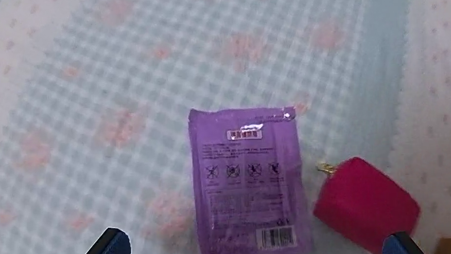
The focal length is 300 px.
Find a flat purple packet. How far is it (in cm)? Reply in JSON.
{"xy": [249, 185], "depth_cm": 27.0}
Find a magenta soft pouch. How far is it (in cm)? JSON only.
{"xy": [365, 207], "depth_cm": 24.4}
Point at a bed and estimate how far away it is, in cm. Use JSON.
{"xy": [161, 20], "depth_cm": 30.3}
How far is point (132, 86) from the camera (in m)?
0.277
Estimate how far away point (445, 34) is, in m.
0.372
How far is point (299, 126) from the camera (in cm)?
29.4
